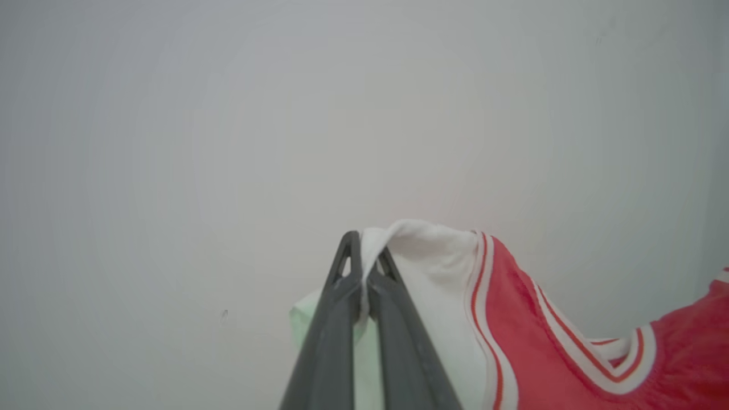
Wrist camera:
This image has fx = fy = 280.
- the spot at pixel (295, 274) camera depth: 30.5 cm
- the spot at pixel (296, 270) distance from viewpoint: 30.5 cm
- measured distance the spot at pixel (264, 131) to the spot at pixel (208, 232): 12.1 cm
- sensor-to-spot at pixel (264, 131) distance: 29.7 cm
